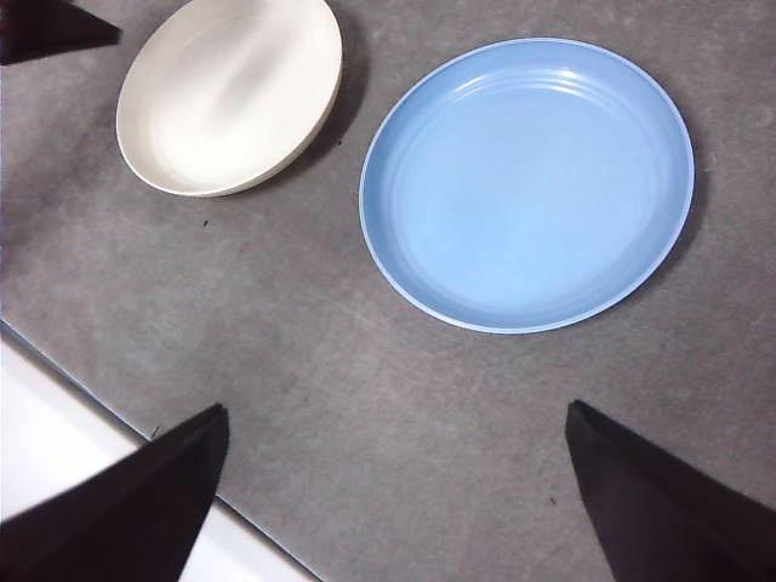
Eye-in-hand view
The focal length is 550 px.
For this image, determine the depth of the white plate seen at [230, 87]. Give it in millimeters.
Approx. 454 millimeters.
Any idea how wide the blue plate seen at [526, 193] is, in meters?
Approx. 0.197 meters.
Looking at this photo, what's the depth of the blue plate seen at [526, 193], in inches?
Approx. 13.9 inches.
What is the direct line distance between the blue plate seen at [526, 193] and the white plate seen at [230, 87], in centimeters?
Approx. 26.5 centimeters.
